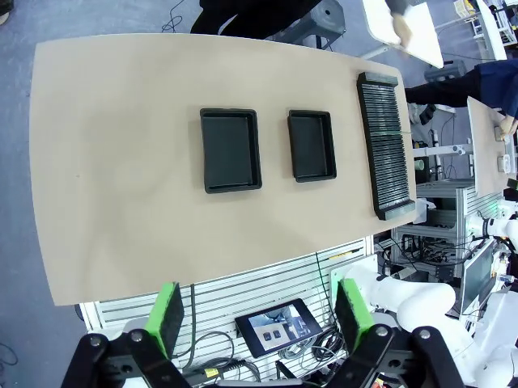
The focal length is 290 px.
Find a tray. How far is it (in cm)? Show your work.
Position in the image: (229, 129)
Opposite edges: (228, 109), (233, 191)
Apparent size = √((233 − 228)² + (191 − 109)²) = 82 px
Physical size ≈ 18.9 cm
Depth = focal length × physical size / apparent size = 290 × 18.9 / 82 = 66.8 cm
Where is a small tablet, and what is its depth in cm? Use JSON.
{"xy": [272, 329], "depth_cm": 83.3}
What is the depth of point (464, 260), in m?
1.545
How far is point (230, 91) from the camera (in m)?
0.677
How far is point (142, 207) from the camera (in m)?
0.595
